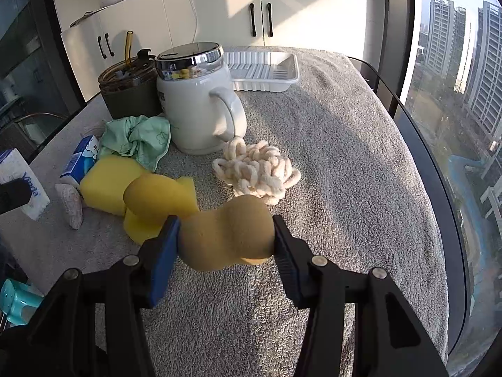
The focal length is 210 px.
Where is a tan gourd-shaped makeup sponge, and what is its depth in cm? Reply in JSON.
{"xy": [229, 238], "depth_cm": 9.9}
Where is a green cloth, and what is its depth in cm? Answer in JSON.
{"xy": [140, 140], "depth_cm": 23.0}
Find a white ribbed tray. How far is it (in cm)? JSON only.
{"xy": [262, 70], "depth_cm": 43.7}
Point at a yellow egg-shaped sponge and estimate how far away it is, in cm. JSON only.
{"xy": [150, 199], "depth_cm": 14.7}
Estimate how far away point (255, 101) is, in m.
0.346
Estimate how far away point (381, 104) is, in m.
0.310
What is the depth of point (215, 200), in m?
0.211
